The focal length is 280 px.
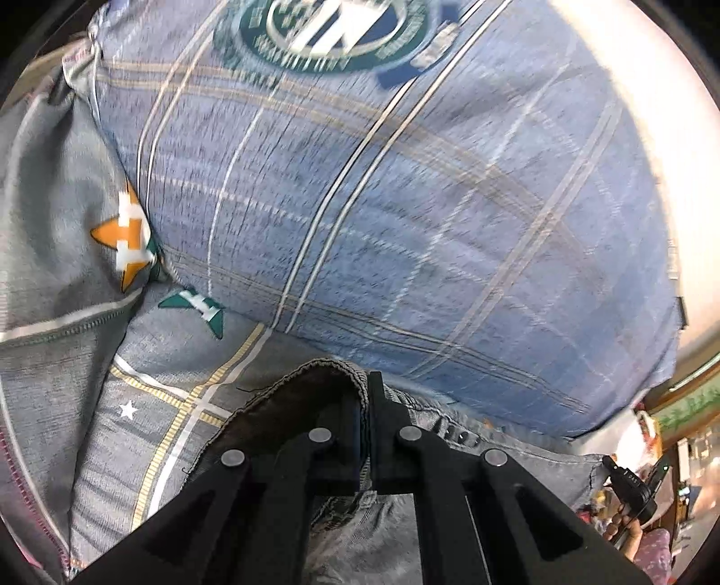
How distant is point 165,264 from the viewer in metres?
0.21

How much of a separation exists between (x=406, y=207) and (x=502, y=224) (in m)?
0.08

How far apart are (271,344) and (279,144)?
172 mm

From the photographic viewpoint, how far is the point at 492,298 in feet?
0.75

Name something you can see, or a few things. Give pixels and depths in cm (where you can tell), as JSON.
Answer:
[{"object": "grey patterned quilt", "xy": [45, 202]}, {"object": "big blue plaid pillow", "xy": [405, 225], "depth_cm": 18.7}, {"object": "patterned grey bedsheet", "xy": [148, 360], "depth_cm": 17.9}]

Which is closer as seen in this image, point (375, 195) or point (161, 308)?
point (375, 195)

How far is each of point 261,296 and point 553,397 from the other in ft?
1.44

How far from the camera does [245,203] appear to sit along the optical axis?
0.557 ft

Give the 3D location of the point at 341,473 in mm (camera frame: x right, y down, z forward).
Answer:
(-5, 45, 65)

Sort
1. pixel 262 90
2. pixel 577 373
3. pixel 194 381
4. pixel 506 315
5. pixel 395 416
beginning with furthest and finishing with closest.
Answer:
pixel 577 373
pixel 506 315
pixel 194 381
pixel 262 90
pixel 395 416

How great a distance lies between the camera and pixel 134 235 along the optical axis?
0.16 m

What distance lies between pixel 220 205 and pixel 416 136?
14.2cm

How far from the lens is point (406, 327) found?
24.0 centimetres

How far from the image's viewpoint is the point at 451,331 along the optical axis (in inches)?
9.71

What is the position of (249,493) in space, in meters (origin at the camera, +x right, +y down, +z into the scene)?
(-0.029, 0.049, 0.057)

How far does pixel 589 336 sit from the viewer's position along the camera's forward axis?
27.0cm

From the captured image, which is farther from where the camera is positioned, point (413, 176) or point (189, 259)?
point (189, 259)

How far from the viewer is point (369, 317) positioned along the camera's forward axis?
23.4 centimetres
